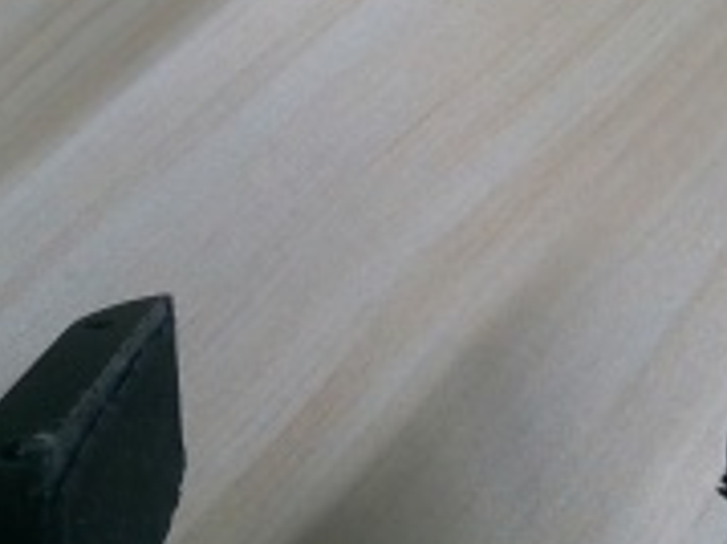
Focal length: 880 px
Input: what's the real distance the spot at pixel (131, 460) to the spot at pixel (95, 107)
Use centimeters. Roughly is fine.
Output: 9 centimeters
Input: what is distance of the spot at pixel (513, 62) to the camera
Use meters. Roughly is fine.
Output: 0.17 meters
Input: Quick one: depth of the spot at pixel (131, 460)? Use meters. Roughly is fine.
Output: 0.08 meters
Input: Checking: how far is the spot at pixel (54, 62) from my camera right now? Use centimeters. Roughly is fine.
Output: 16 centimeters
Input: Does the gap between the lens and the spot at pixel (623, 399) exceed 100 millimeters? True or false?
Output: true
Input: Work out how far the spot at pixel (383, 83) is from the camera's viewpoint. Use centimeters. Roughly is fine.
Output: 17 centimeters
